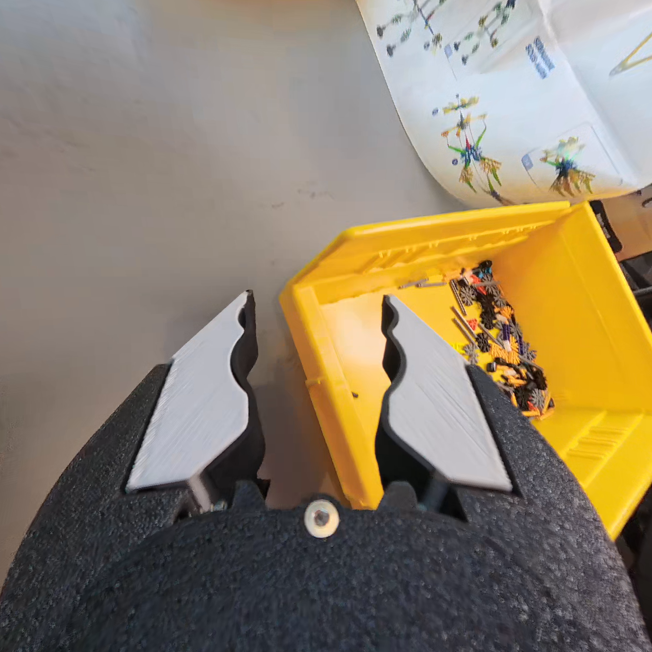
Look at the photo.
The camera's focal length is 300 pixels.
Where along the depth axis is the yellow plastic bin at pixel (581, 318), counting from the camera?
0.303 m

Guess how far the grey tabletop at pixel (119, 164) is from the lens.
0.205 m

0.19 m: is the spot at pixel (191, 58) farther than that from the camera?
yes

How far do you reckon the sheet at pixel (504, 88) is from the spot at pixel (131, 436)?
0.426 m

